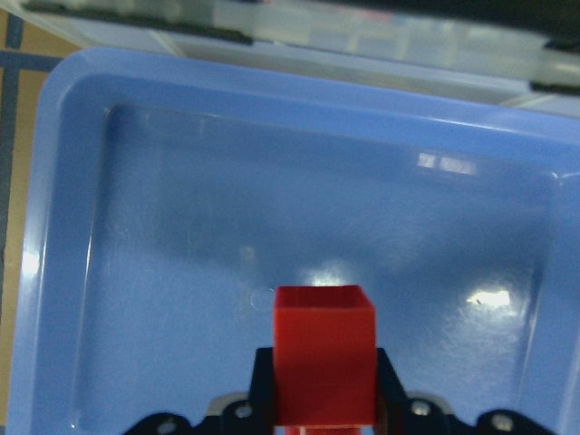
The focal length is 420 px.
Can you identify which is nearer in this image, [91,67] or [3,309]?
[91,67]

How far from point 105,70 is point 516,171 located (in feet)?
0.802

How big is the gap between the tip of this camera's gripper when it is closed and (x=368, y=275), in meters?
0.113

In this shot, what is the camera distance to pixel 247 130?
25.7 cm

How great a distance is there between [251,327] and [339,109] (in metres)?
0.145

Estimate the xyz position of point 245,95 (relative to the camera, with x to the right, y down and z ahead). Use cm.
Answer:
(-2.7, -6.6, 22.9)

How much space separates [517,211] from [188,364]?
23.0cm

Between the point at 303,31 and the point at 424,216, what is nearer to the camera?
the point at 303,31

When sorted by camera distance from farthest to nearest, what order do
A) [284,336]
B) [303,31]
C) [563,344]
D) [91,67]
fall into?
[563,344] > [91,67] > [284,336] > [303,31]

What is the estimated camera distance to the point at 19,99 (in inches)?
10.07

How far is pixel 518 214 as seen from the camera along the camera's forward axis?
26.1 centimetres

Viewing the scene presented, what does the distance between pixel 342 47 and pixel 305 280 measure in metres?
0.183

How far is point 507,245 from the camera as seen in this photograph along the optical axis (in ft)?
0.863

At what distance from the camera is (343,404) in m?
0.133

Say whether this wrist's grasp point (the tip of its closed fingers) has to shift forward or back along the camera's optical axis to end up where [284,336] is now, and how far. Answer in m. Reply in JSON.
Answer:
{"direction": "back", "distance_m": 0.027}

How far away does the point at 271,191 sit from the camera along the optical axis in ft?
0.856

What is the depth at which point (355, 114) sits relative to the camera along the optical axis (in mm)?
234

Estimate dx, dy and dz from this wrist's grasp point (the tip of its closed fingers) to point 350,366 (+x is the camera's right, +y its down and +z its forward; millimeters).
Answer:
(6, -11, -27)

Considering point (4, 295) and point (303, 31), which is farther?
point (4, 295)

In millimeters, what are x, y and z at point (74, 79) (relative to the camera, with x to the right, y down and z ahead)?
(-116, -73, 222)

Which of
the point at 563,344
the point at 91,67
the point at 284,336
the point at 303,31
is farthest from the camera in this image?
the point at 563,344

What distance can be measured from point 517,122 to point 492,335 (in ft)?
0.440

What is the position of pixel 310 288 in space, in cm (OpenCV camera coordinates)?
(0.6, 2.6, 15.4)

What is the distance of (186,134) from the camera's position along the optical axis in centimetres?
25.7

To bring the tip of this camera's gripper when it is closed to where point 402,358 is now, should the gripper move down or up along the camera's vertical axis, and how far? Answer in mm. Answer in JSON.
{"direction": "down", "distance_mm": 33}

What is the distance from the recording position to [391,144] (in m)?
0.257

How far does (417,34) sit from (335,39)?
19mm
